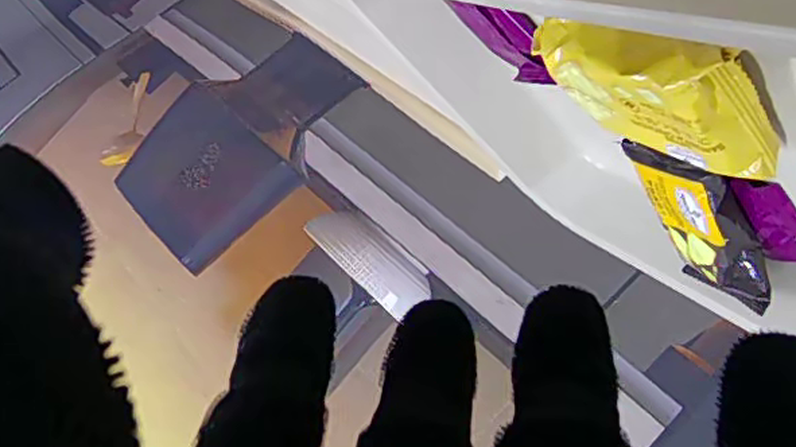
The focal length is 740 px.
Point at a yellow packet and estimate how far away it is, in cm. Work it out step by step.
Pixel: (666, 89)
Opposite edges: (555, 81), (769, 119)
Span in pixels = sqrt((769 - 555)**2 + (119 - 81)**2) = 217 px
Physical span ~ 7.0 cm
Distance from the camera = focal length * physical span / span in pixels = 740 * 7.0 / 217 = 23.9 cm
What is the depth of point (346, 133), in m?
0.684
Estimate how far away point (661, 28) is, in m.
0.171
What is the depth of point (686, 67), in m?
0.219
